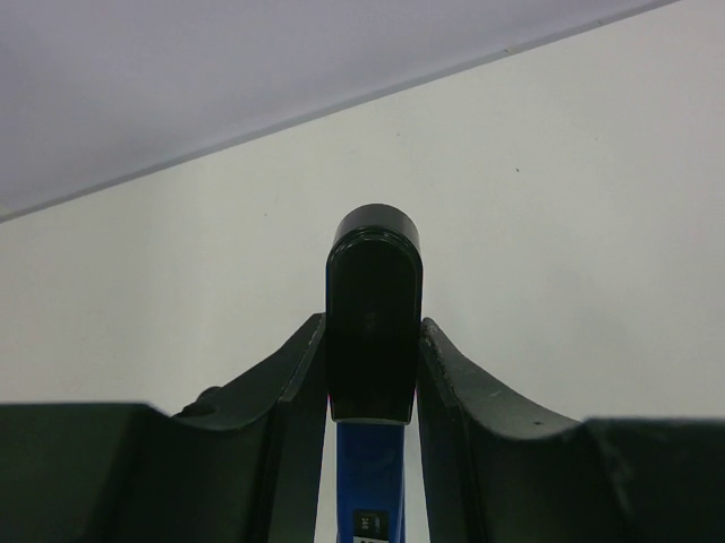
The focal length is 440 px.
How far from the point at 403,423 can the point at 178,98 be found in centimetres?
49.7

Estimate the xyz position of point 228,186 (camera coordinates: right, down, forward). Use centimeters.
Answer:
(-15.7, -9.7, 49.6)

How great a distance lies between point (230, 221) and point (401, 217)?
366 millimetres

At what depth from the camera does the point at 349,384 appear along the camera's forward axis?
0.442 ft

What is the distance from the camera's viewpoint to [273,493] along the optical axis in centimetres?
7.1

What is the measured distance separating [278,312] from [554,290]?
229mm

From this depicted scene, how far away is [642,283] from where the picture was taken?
326 mm

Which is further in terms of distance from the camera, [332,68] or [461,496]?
[332,68]

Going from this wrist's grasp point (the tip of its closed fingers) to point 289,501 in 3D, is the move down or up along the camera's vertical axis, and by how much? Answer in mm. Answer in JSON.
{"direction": "down", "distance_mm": 25}

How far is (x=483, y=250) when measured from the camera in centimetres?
37.3

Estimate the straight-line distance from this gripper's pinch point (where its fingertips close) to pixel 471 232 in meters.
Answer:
0.257

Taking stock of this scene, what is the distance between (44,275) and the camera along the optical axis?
49.3 centimetres

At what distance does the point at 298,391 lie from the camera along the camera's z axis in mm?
90

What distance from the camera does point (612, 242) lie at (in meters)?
0.348

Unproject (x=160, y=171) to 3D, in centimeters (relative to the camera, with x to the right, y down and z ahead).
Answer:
(-25.7, -12.5, 54.4)

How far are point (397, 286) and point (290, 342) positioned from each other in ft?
0.108

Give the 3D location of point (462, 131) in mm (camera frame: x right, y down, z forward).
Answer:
(96, -144, 451)

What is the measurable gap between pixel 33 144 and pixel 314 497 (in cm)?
59.1

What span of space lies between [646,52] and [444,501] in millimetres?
524

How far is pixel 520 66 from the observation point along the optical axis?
48.2cm

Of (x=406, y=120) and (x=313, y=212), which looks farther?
(x=406, y=120)

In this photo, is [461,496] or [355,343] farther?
[355,343]

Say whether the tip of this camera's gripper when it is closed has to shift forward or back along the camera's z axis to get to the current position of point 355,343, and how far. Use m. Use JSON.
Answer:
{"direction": "back", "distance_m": 0.019}

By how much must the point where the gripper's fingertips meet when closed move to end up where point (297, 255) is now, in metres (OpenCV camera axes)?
(-0.068, -0.035, 0.269)

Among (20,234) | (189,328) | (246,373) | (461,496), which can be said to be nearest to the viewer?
(461,496)

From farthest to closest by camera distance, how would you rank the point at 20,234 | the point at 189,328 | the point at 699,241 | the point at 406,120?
the point at 20,234, the point at 406,120, the point at 189,328, the point at 699,241

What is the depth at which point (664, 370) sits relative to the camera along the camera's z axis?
29.2 centimetres
